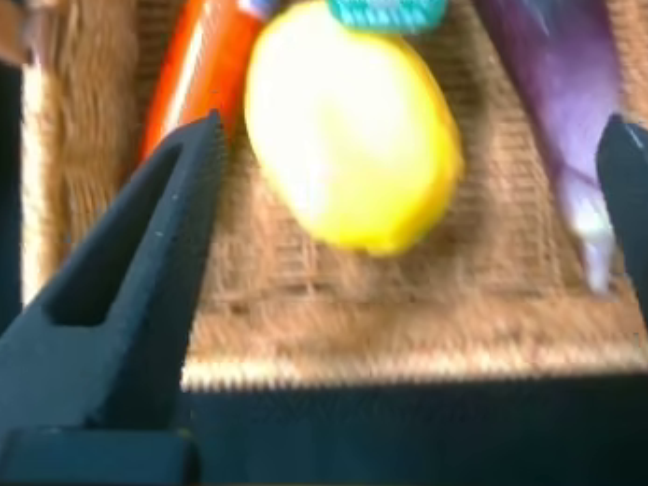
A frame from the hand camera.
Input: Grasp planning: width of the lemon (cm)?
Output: 8 cm
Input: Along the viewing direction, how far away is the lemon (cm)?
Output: 17 cm
